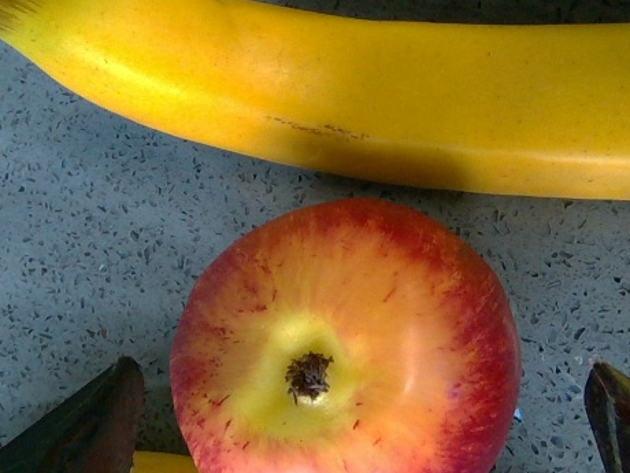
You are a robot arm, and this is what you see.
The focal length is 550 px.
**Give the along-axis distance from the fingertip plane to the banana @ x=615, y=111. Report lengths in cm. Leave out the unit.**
3.1

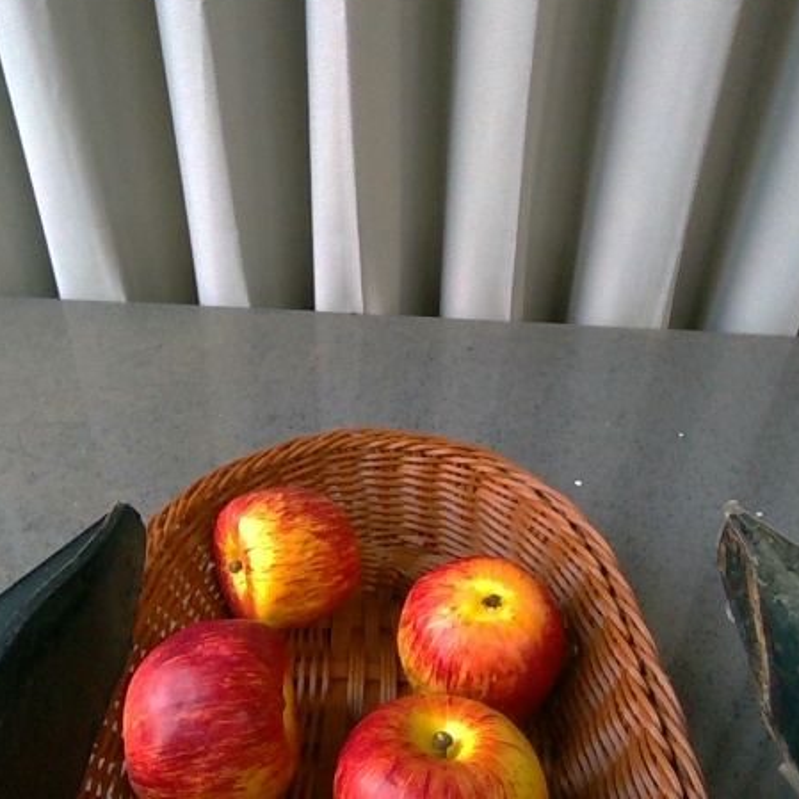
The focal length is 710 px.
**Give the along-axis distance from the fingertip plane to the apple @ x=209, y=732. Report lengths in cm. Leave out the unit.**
6.8

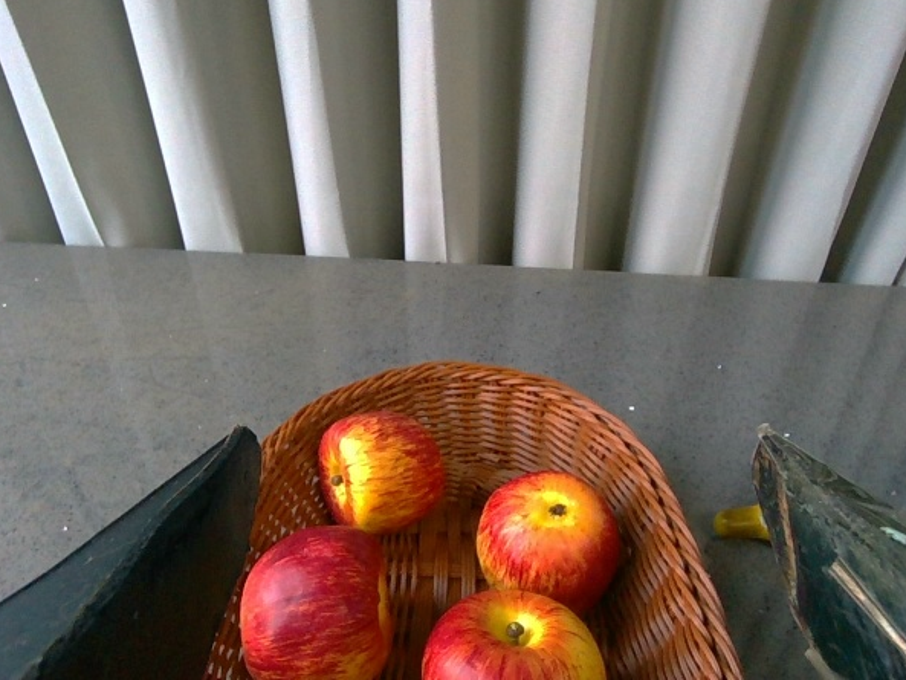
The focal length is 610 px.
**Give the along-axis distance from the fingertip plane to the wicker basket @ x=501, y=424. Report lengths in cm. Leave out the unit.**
23.4

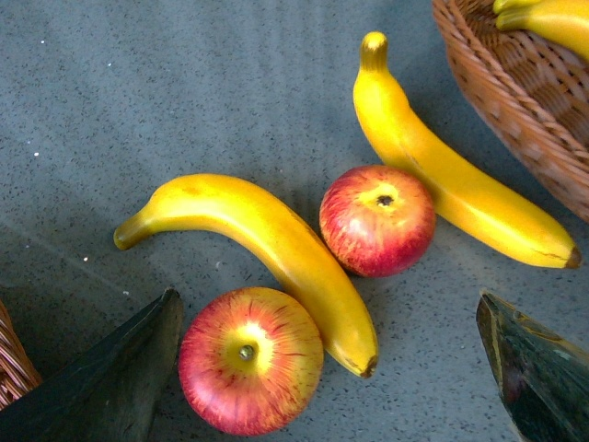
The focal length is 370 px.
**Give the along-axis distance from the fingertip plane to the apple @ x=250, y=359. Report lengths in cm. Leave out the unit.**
4.2

